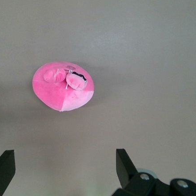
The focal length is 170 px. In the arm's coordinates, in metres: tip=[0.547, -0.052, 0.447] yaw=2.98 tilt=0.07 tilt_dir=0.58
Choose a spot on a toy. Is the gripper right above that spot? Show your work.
Toy: pixel (63, 87)
Going straight down, the gripper lands at: (77, 93)
Gap right in the picture ~ -0.038 m
Gap up in the picture ~ 0.019 m
Picture right, in the arm's axes = (cos(yaw), sin(yaw)) = (cos(2.98), sin(2.98)) = (-0.987, 0.161)
Picture up, in the arm's axes = (-sin(yaw), cos(yaw)) = (-0.161, -0.987)
Move = gap right * picture right + gap up * picture up = -0.038 * (-0.987, 0.161) + 0.019 * (-0.161, -0.987) = (0.034, -0.025) m
Target = tip + move = (0.547, -0.052) + (0.034, -0.025) = (0.581, -0.077) m
Distance to move = sqrt(0.034**2 + (-0.025)**2) = 0.042 m
Lined up (within 0.02 m)? 0.042 >= 0.02, so no
